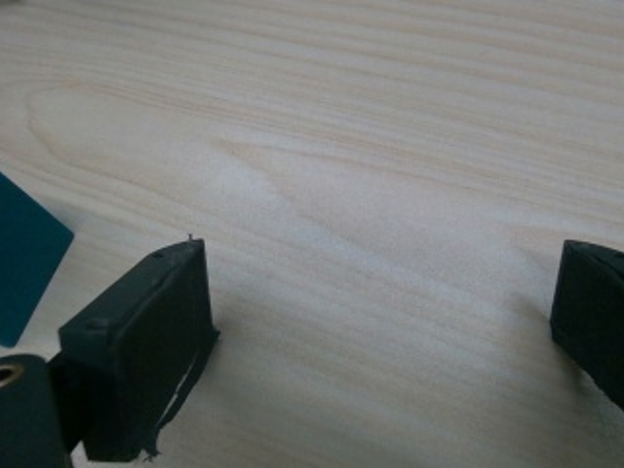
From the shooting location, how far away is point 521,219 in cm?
11.1

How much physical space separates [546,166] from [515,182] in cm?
1.2

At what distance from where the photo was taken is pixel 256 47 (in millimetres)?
152

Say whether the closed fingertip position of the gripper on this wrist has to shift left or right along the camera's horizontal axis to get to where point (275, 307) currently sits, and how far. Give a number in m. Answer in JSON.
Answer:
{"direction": "left", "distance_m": 0.026}

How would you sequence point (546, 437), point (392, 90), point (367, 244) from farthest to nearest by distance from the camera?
point (392, 90)
point (367, 244)
point (546, 437)

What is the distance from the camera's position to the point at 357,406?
9.2 cm

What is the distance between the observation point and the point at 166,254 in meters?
0.080

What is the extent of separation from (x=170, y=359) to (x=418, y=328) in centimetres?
5.6

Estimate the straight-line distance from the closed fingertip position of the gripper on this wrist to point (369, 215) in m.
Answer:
0.012

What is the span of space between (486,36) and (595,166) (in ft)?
0.207

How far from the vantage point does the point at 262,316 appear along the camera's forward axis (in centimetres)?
10.4

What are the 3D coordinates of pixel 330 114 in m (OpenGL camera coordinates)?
(0.006, 0.038, -0.135)

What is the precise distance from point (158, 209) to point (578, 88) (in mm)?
137

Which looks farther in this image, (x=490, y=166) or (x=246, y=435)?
(x=490, y=166)

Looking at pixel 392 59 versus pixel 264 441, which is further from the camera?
pixel 392 59

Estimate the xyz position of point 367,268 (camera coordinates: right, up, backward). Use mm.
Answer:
(14, -9, -108)

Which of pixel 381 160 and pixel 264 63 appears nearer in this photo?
pixel 381 160

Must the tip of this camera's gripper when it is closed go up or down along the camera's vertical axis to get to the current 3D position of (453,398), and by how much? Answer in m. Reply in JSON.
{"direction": "down", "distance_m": 0.030}

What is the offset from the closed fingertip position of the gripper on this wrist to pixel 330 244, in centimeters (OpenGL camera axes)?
(-1.2, 0.4, -0.1)

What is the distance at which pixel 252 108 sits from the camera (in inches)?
5.43

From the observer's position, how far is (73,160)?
0.133 meters

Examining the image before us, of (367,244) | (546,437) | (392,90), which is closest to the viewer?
(546,437)

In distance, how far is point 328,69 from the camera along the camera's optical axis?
0.145 meters

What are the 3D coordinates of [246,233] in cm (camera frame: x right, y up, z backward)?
(-1.7, 0.0, -11.6)

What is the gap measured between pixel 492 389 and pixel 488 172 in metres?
0.061

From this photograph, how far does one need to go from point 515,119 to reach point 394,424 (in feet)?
0.319

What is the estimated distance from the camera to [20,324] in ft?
0.349
